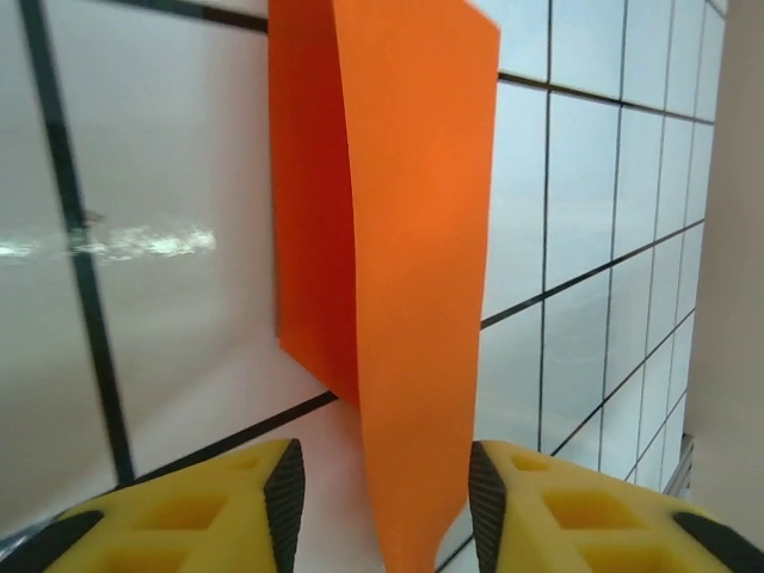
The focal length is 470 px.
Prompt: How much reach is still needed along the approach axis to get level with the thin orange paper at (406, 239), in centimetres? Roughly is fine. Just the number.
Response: 7

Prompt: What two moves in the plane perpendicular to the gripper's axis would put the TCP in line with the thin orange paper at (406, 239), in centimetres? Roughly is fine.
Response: 1 right; 2 up

